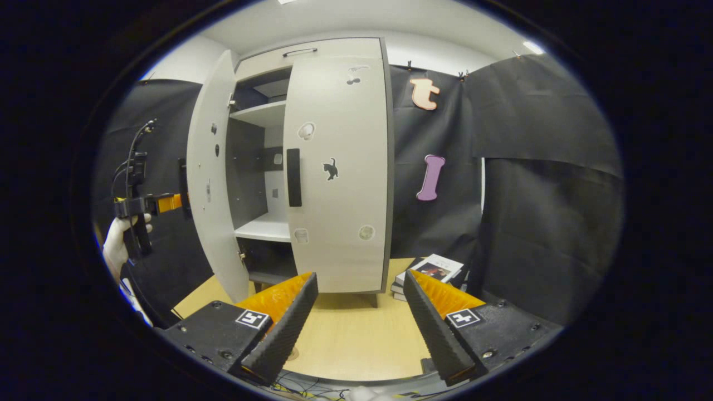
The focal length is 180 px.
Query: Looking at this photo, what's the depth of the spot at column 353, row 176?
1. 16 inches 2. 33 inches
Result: 1
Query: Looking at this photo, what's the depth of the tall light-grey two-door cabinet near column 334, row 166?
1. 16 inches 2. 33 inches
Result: 1
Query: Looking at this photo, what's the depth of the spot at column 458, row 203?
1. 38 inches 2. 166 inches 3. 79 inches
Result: 1
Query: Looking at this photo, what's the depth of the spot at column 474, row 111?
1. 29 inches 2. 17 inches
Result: 1
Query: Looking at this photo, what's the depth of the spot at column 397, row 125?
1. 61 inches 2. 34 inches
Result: 2
